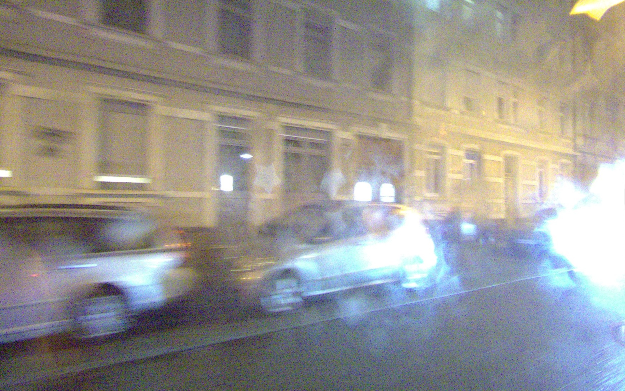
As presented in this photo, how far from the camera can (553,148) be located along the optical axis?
17.7m

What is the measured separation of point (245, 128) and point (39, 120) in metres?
4.54

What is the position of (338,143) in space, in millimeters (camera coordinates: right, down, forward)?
(756, -1703, 10455)

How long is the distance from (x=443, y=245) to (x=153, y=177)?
9.31 metres

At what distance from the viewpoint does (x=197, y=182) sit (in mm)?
8277

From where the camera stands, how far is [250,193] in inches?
358

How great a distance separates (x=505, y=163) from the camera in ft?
53.6

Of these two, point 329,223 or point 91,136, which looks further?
point 91,136

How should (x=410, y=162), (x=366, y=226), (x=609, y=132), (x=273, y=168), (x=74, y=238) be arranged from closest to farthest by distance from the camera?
(x=74, y=238)
(x=366, y=226)
(x=273, y=168)
(x=410, y=162)
(x=609, y=132)

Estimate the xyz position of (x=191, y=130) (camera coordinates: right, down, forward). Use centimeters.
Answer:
(-315, -166, 821)

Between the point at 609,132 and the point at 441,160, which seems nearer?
the point at 441,160

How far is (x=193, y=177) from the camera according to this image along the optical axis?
8219mm

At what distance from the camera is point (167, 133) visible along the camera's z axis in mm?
7934

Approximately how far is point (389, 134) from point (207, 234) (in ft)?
23.5

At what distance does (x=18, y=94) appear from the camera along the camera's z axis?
6.53m

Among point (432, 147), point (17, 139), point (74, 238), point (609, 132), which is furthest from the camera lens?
point (609, 132)

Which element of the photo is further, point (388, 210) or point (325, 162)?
point (325, 162)

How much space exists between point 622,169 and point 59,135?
31566mm

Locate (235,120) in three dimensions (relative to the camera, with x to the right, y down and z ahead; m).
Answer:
(-2.24, -2.11, 9.03)

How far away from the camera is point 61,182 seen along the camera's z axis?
688 cm

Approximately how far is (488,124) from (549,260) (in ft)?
26.3

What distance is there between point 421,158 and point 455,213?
2.61m

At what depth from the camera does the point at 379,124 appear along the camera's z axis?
11.2m
